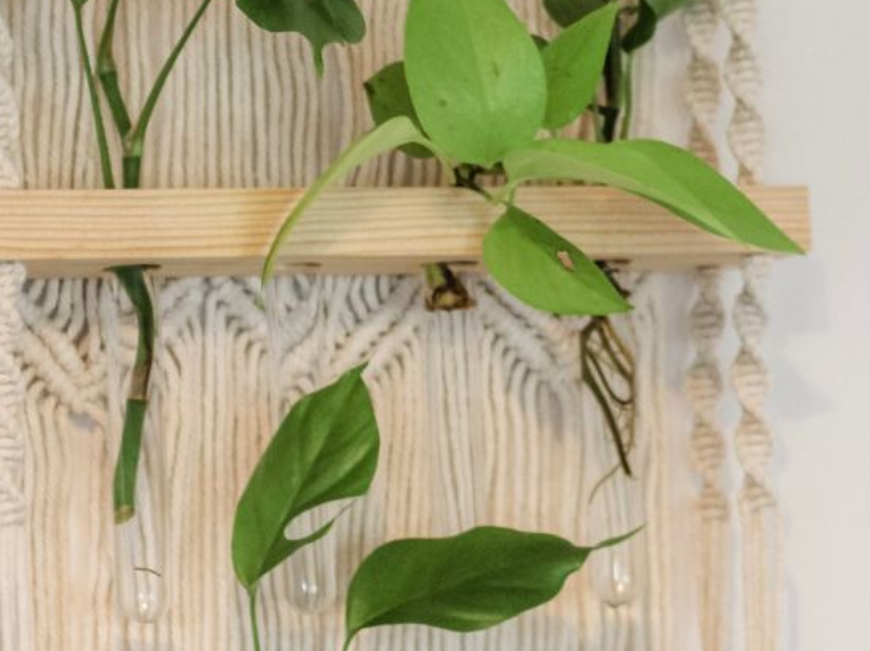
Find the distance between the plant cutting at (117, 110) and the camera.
approximately 116.9 centimetres
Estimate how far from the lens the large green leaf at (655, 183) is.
approximately 111.3 centimetres
